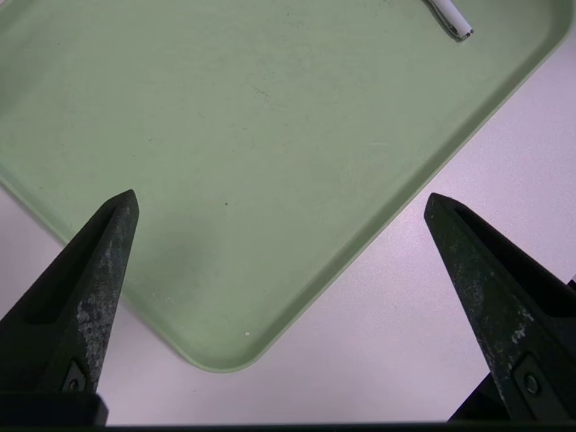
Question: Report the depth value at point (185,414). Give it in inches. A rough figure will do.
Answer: 10 inches, roughly.

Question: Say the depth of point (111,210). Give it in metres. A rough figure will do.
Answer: Maybe 0.10 metres.

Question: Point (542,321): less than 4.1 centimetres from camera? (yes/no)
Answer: no

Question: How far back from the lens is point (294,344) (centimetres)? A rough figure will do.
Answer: Point (294,344) sits about 27 centimetres away.

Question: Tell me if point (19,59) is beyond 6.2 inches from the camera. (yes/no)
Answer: yes

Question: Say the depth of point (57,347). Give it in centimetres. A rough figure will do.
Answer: I'd estimate 7 centimetres.

